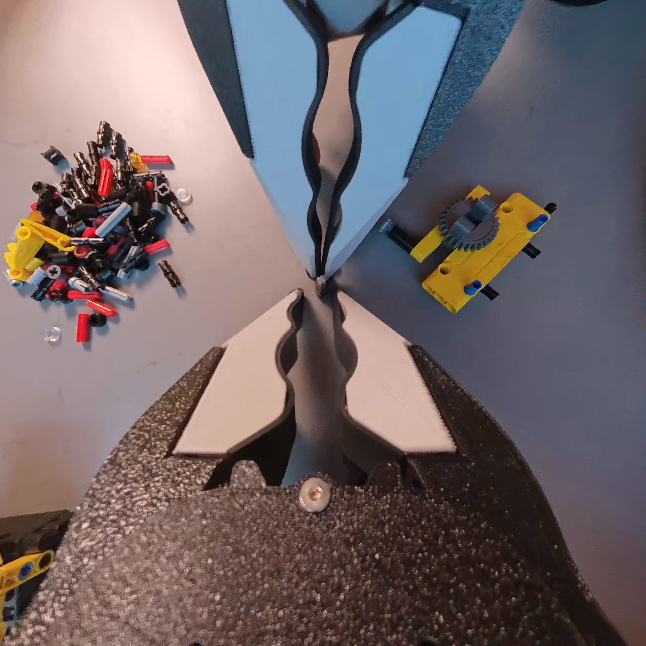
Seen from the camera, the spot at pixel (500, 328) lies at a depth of 15.3 centimeters.
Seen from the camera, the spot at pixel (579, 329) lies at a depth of 15.3 centimeters.
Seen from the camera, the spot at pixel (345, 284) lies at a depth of 15.6 centimeters.
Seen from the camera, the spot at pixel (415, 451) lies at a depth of 6.4 centimeters.
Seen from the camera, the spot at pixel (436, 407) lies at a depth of 7.4 centimeters.
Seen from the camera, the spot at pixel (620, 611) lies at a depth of 13.7 centimeters.
